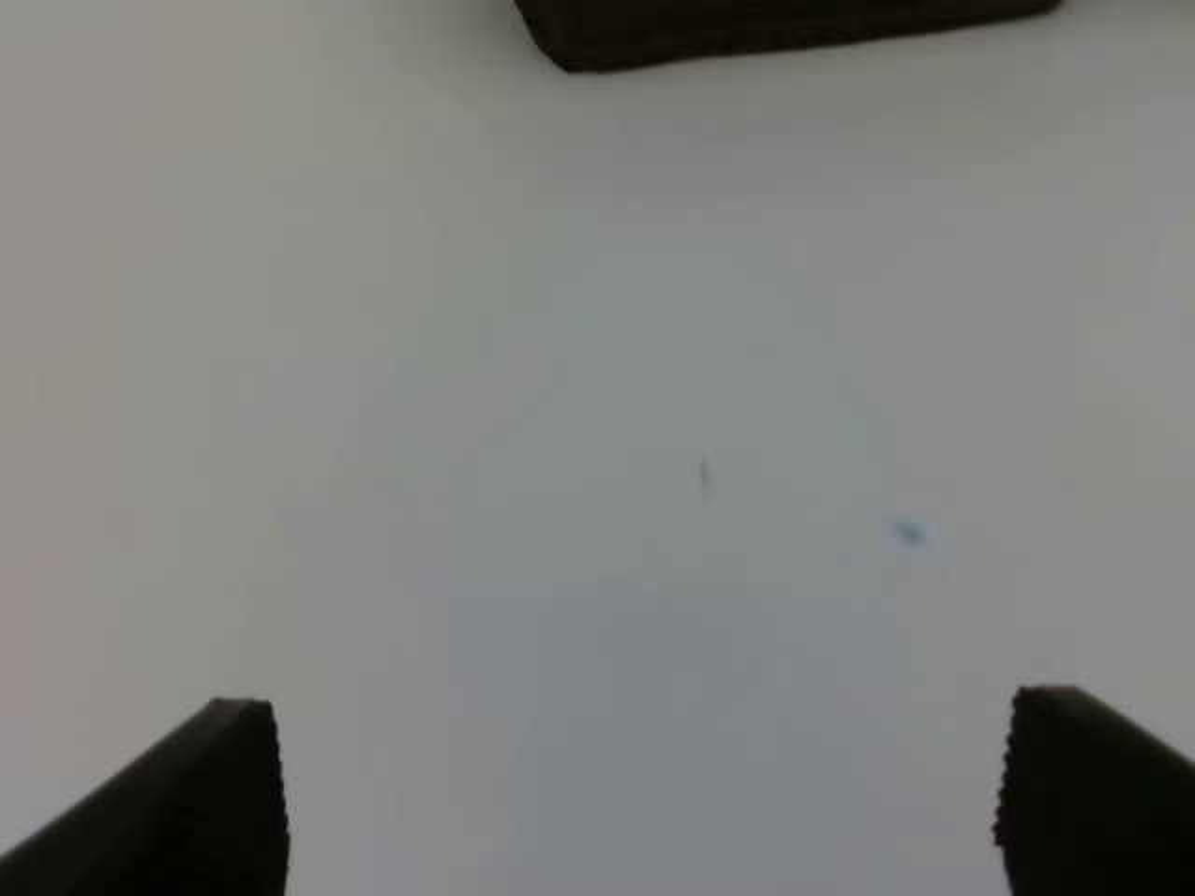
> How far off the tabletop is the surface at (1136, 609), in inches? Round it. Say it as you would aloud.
Zero inches
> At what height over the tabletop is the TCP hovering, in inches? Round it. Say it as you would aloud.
Nine inches
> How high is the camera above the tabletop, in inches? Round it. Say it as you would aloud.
Fourteen inches
